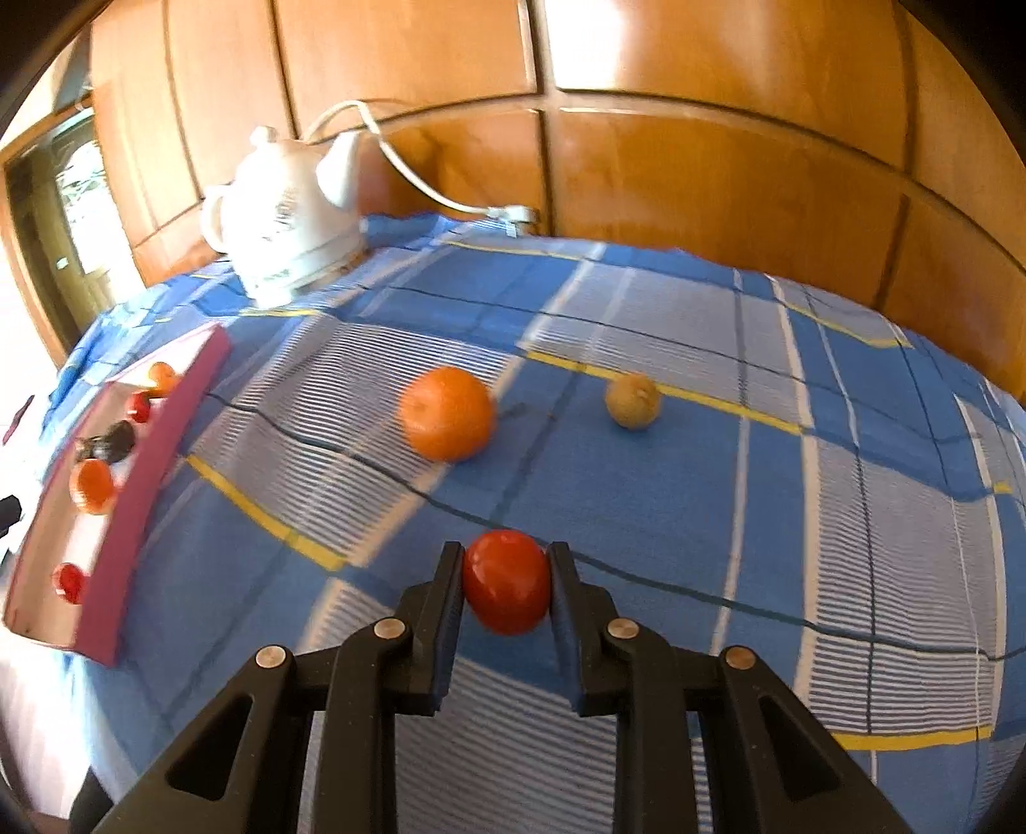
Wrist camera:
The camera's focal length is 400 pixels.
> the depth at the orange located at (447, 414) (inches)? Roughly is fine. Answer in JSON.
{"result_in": 6}
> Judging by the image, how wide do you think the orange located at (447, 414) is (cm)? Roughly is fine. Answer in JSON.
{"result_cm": 4}
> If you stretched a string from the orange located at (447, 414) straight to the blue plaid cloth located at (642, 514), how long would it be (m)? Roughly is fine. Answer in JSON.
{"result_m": 0.09}
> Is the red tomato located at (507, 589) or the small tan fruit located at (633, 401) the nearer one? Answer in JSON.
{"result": "red tomato"}
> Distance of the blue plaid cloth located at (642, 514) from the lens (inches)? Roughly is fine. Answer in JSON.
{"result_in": 6}
